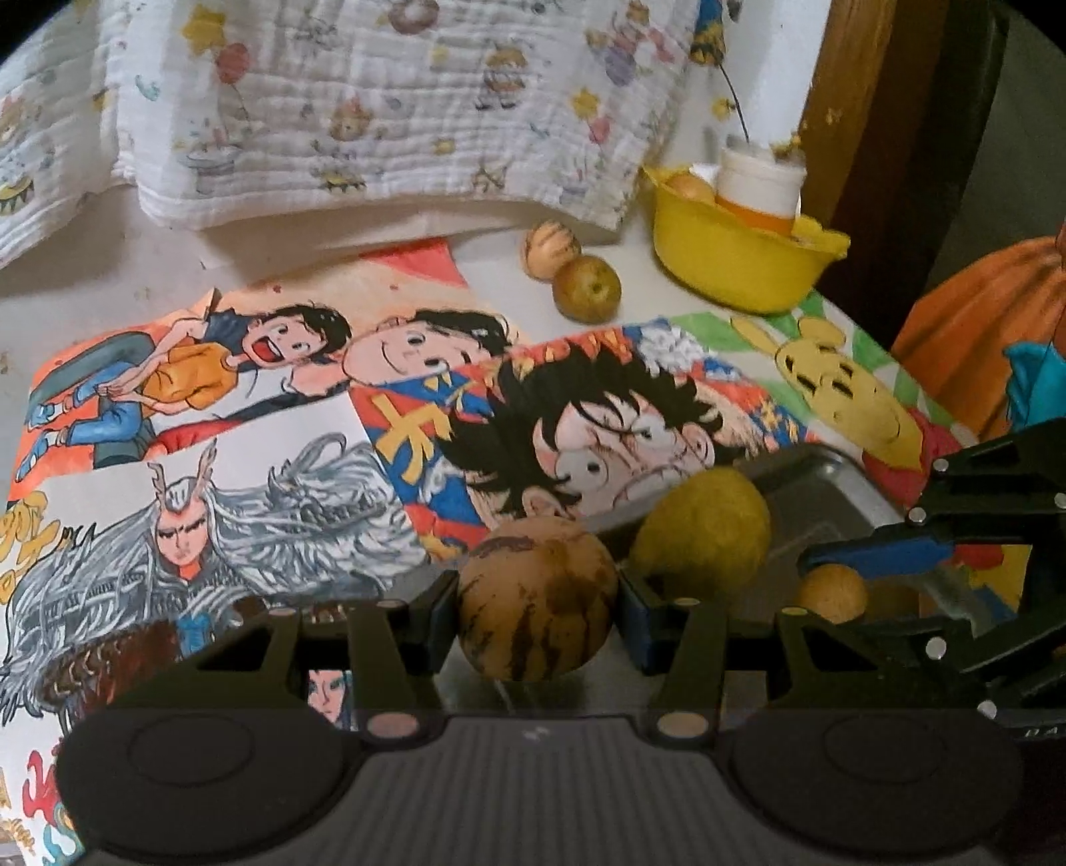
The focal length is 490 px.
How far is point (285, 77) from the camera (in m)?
0.201
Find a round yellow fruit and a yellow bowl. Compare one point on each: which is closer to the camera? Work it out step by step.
Round yellow fruit: pixel (538, 587), depth: about 13.0 cm
Yellow bowl: pixel (760, 272), depth: about 38.1 cm
Depths: 13.0 < 38.1
Answer: round yellow fruit
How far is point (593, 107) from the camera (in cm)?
33.6
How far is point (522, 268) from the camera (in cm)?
42.4
